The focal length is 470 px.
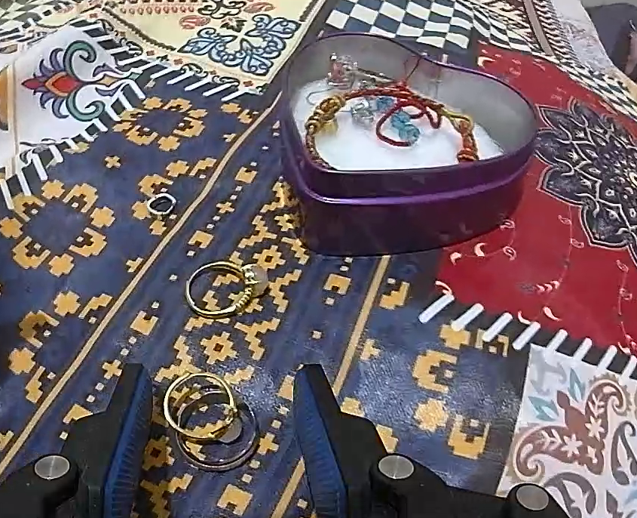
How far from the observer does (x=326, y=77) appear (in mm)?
183

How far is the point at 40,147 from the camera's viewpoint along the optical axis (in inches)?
6.52

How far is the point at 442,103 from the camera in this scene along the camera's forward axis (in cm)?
17.9

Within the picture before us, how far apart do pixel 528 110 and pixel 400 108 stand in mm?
52

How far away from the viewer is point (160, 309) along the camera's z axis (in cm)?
13.7

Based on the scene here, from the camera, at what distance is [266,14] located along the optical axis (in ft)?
0.80

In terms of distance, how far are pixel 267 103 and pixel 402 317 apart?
4.95 inches

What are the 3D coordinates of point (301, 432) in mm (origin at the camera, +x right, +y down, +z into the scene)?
(-3, 42, 109)

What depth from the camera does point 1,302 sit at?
124mm

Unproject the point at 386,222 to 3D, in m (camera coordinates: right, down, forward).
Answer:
(0.021, -0.011, 0.143)

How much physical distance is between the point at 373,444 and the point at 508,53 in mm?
250

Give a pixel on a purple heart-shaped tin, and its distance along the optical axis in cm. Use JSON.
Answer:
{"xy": [413, 211], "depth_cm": 14.2}

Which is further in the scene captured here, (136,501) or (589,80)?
(589,80)

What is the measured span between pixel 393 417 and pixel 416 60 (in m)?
0.14

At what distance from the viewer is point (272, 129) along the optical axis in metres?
0.20

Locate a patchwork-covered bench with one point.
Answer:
(609, 408)

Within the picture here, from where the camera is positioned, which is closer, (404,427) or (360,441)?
(360,441)

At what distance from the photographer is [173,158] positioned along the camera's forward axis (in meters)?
0.18

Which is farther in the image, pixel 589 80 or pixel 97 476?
pixel 589 80
